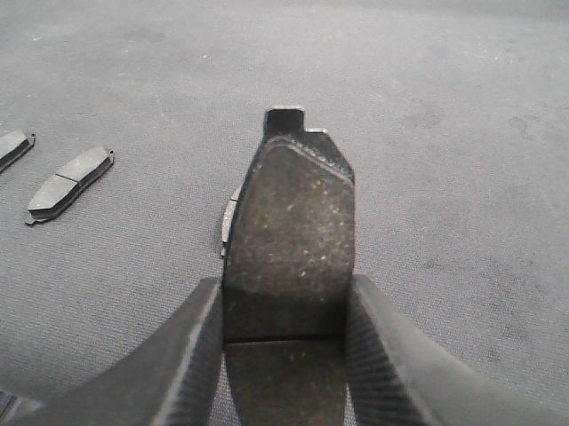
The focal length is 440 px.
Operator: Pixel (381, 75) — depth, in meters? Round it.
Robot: 0.60 meters.
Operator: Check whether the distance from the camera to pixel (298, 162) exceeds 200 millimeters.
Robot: No.
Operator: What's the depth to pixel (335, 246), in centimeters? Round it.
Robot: 12 centimeters.
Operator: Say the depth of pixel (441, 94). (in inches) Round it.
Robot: 22 inches.
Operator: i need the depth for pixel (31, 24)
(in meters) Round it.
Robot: 0.73 meters.
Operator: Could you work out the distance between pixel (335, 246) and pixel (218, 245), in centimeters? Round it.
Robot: 30 centimeters.
